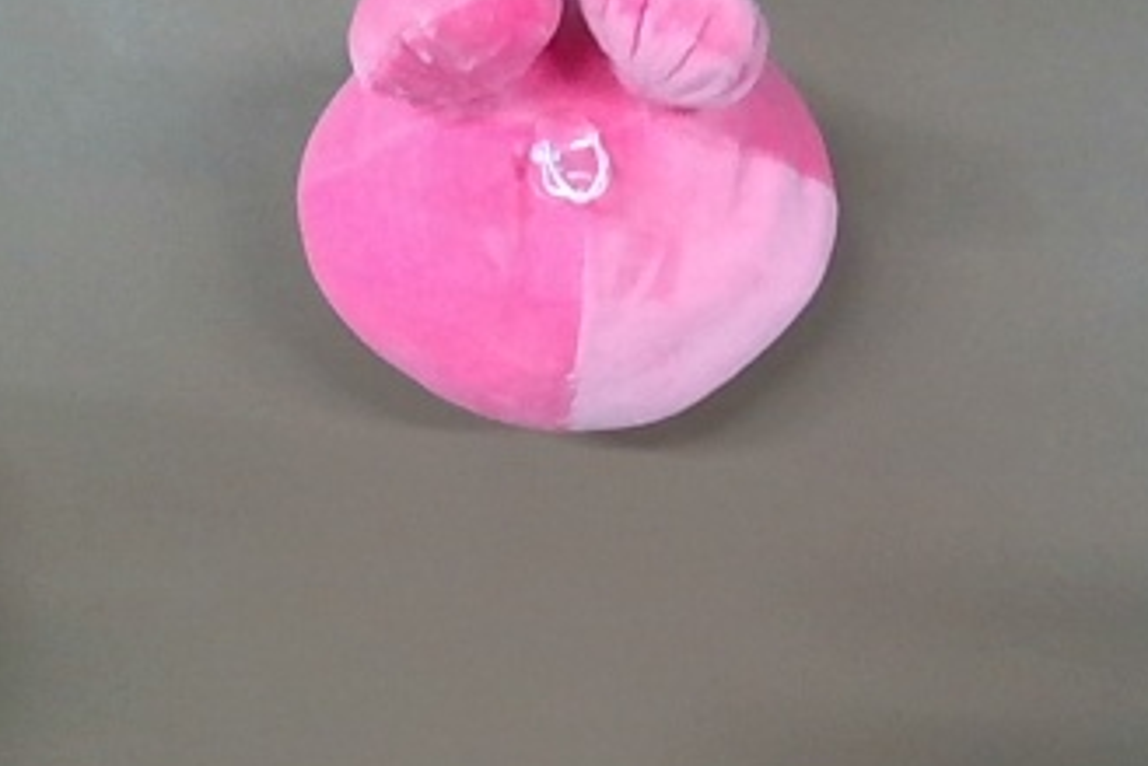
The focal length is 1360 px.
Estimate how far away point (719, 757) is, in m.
0.576
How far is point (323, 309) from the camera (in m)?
0.552
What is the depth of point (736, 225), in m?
0.430
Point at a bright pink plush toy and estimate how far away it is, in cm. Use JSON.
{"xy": [568, 208], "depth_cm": 40.1}
